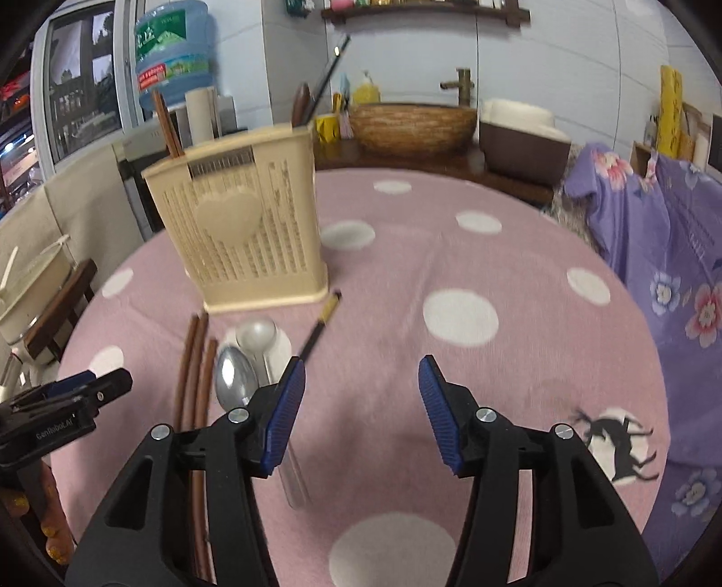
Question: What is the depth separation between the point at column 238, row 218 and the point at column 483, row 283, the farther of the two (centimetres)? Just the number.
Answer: 7.3

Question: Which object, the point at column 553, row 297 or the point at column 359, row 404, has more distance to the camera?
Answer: point at column 553, row 297

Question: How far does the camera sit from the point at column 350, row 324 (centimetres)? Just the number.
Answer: 23.6

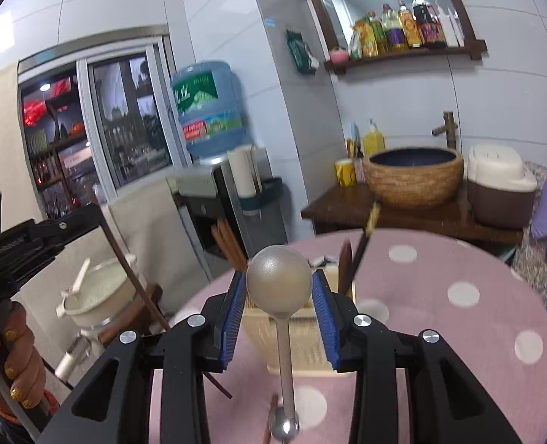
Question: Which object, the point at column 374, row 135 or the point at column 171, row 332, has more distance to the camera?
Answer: point at column 374, row 135

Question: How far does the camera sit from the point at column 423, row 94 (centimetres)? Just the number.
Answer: 73.4

